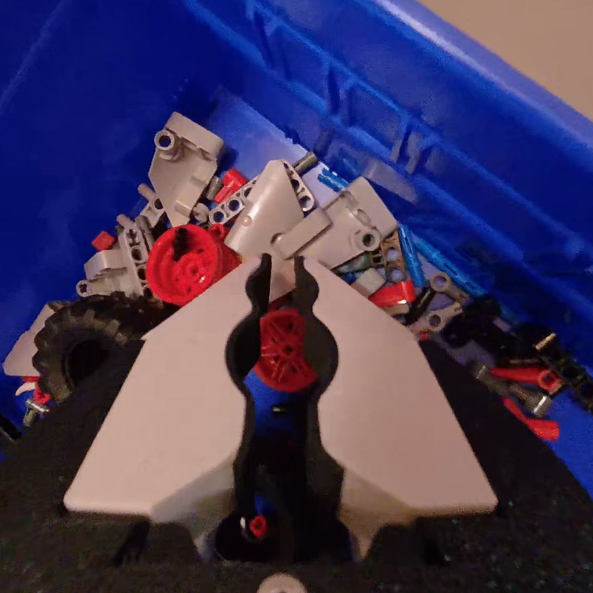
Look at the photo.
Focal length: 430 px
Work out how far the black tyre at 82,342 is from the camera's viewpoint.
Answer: 6.2 inches
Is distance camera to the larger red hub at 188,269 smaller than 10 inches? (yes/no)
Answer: yes
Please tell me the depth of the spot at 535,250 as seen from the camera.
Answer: 4.5 inches
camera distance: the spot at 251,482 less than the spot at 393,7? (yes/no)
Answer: no
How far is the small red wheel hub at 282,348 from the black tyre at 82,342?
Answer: 2.9 inches
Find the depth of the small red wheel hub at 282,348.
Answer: 6.2 inches
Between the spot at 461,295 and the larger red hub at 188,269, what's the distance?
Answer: 4.1 inches
